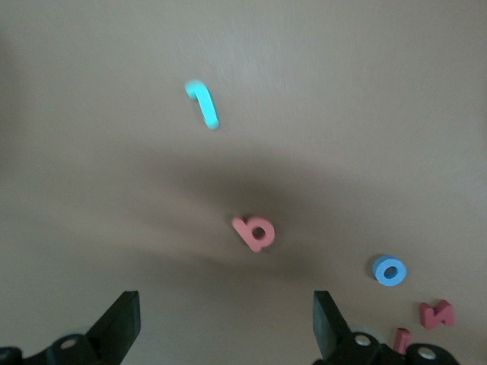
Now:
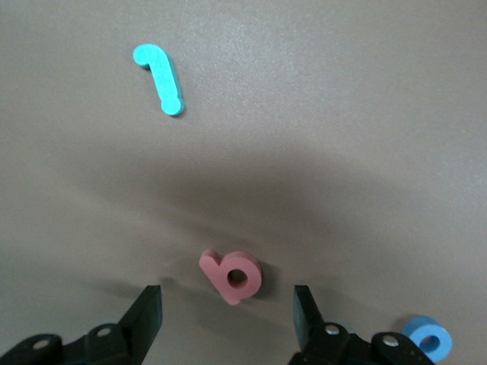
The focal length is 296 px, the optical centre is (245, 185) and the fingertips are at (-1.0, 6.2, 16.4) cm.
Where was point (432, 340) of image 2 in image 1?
[392, 270]
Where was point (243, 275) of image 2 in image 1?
[262, 231]
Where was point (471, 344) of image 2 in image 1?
[420, 272]
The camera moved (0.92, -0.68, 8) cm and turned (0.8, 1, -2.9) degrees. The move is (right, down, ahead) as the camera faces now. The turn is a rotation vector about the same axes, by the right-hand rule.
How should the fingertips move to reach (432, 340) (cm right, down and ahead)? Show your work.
Match in image 1: (392, 270)
Lens distortion: small
With the camera's turn undone = (392, 270) rotated by (-0.8, -1, 2.9) degrees = (382, 281)
Parallax in y = 281 - 340 = -59 px
Pixels from centre = 281 - 185 = 96 px
Depth = (focal length · move down - pixels from centre · move ahead) / parallax = (296 · (-0.68) - 96 · 8) / (-59) = (-201.28 - 768) / (-59) = -969.28 / (-59) = 16.4 cm
Right of the camera ≈ 10.5 cm
Down from the camera ≈ 8.7 cm
Offset = (right, down, depth) - fingertips = (10.5, 8.7, 16.4) - (-1.0, 6.2, 16.4) = (11.5, 2.5, 0.0) cm
Between the fingers? no
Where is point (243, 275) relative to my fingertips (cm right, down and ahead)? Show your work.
Match in image 1: (262, 231)
Lens distortion: small
With the camera's turn undone = (262, 231) rotated by (-0.8, -1, 2.9) degrees = (254, 236)
Parallax in y = 236 - 275 = -39 px
Pixels from centre = 236 - 185 = 51 px
Depth = (focal length · move down - pixels from centre · move ahead) / parallax = (296 · (-0.68) - 51 · 8) / (-39) = (-201.28 - 408) / (-39) = -609.28 / (-39) = 15.6 cm
Right of the camera = (x - centre x) · depth / focal length = (243 - 245) · 15.6 / 296 = -0.1 cm
Down from the camera = (y - centre y) · depth / focal length = (275 - 185) · 15.6 / 296 = 4.7 cm
Offset = (right, down, depth) - fingertips = (-0.1, 4.7, 15.6) - (-1.0, 6.2, 16.4) = (0.9, -1.5, -0.8) cm
Between the fingers? maybe
